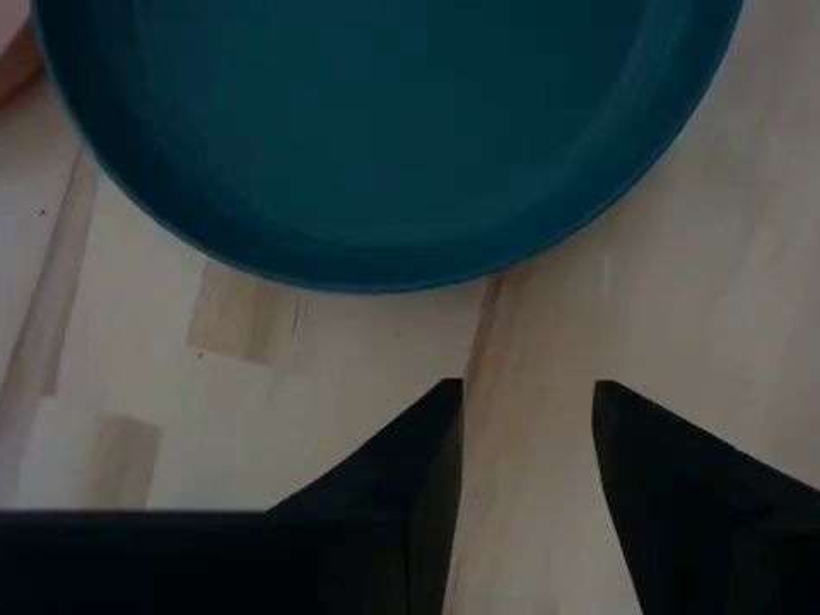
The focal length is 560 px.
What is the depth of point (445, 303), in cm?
16.7
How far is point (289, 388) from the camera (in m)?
0.168
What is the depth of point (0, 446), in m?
0.175
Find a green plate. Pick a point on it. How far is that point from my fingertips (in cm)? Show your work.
Where the fingertips would meet: at (537, 409), depth ≈ 11.0 cm
Green plate: at (373, 144), depth ≈ 16.6 cm
Ahead = object depth − fingertip depth = 16.6 − 11.0 = 5.6 cm
Right of the fingertips ≈ -4.4 cm
Down from the fingertips ≈ -7.0 cm
Distance = √(ahead² + right² + down²) = √(5.6² + (-4.4)² + (-7.0)²) = 10.0 cm
